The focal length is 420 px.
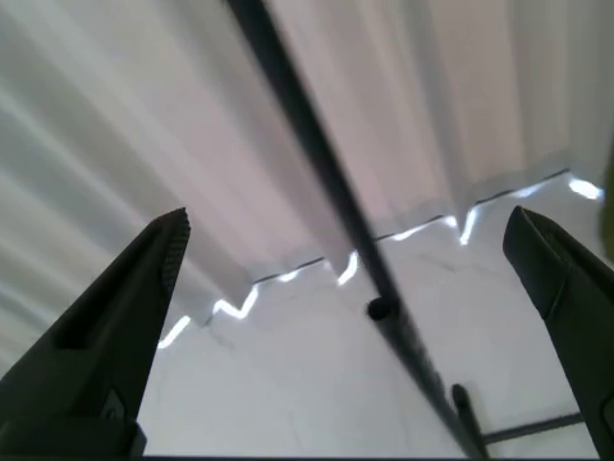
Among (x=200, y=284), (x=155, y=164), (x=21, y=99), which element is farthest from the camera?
(x=200, y=284)

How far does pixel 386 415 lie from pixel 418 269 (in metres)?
0.459

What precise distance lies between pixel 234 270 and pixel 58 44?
2.744 ft

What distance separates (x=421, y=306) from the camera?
4.009 feet

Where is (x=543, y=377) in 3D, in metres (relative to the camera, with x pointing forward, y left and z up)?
(0.961, -0.560, -0.348)

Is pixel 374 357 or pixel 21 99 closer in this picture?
pixel 21 99

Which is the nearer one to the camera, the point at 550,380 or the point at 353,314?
the point at 550,380

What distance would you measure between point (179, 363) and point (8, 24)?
1.108 metres

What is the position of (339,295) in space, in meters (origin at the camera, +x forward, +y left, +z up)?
(1.380, -0.111, -0.216)

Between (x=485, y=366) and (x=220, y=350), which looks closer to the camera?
(x=485, y=366)

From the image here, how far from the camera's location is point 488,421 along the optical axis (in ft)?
3.124

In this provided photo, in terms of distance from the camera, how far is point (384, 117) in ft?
3.583

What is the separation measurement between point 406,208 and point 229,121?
637 millimetres

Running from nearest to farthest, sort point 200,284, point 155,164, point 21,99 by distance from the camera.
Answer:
point 21,99, point 155,164, point 200,284

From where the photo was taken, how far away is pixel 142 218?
117.8cm

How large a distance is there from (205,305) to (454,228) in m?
0.913

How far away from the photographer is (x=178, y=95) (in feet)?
3.252

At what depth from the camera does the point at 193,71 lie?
92.6cm

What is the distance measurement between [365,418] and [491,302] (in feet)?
1.533

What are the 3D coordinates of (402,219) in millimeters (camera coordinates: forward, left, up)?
(1376, -320, 36)

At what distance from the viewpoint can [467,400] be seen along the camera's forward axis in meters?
0.984

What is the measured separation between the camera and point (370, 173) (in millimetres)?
1230

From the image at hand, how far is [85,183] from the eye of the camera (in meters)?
1.103
